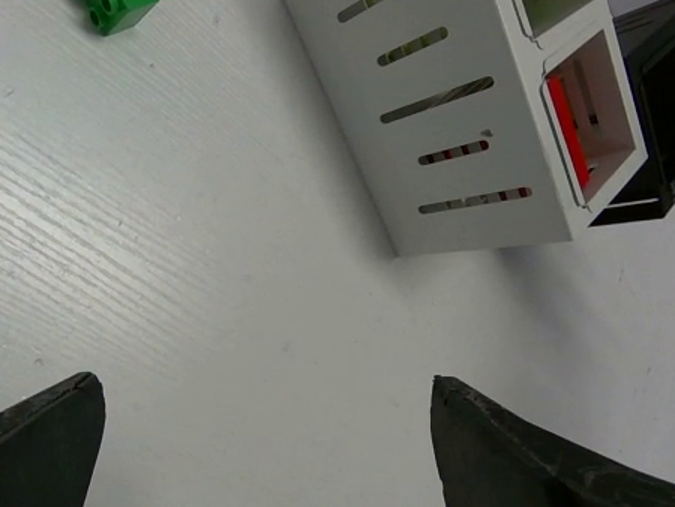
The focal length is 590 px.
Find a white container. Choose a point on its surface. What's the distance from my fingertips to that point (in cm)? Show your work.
Where the fingertips would meet: at (264, 388), depth ≈ 14.9 cm
White container: at (435, 53), depth ≈ 30.6 cm
Ahead = object depth − fingertip depth = 30.6 − 14.9 = 15.7 cm
Right of the fingertips ≈ 8.4 cm
Down from the fingertips ≈ -15.7 cm
Total distance = √(ahead² + right² + down²) = √(15.7² + 8.4² + (-15.7)²) = 23.7 cm
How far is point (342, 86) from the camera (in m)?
0.362
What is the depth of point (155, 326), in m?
0.309
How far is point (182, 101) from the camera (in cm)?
31.7
